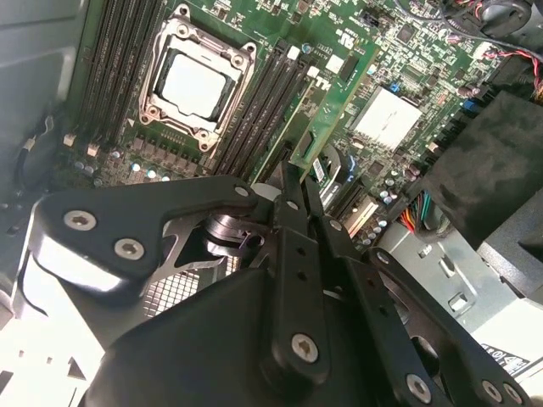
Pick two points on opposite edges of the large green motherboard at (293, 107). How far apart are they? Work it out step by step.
True span: about 31.6 cm
Endpoints: (77, 65), (437, 135)
Span in pixels = sqrt((437 - 77)^2 + (135 - 65)^2) = 367 px
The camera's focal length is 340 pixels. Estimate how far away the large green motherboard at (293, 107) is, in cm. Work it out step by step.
Distance from the camera = focal length * true span / span in pixels = 340 * 31.6 / 367 = 29.3 cm
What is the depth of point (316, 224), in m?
0.13
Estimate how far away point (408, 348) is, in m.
0.08
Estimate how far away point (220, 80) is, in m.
0.27
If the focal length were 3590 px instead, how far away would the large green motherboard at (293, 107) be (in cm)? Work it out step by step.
Distance from the camera = focal length * true span / span in pixels = 3590 * 31.6 / 367 = 309.1 cm
